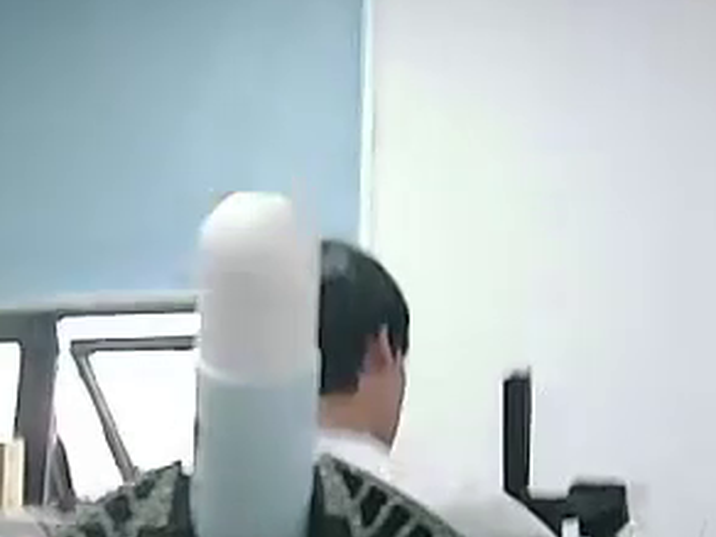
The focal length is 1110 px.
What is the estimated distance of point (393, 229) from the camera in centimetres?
231.6

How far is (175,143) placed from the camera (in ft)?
8.627

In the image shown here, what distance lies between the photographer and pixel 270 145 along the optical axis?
2510 mm

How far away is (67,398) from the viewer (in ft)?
8.912

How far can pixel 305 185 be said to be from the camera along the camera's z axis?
96.52 inches

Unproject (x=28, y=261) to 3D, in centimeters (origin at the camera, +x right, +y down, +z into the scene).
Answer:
(-82.7, -1.8, 276.3)

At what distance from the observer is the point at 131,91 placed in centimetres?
272.4

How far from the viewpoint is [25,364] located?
279.1cm

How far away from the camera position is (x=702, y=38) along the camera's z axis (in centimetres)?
213.4

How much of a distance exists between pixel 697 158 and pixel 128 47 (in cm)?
141.6

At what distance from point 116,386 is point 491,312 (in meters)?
1.010

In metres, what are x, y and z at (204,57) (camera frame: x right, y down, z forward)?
(-0.365, -0.501, 2.646)

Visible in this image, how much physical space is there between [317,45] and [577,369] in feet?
3.120

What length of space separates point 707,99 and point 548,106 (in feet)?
0.986

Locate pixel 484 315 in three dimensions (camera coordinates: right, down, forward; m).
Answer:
(0.247, 0.092, 2.189)

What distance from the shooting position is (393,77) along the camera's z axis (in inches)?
94.45

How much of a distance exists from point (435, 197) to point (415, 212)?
0.166ft

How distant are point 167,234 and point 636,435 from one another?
117.1cm
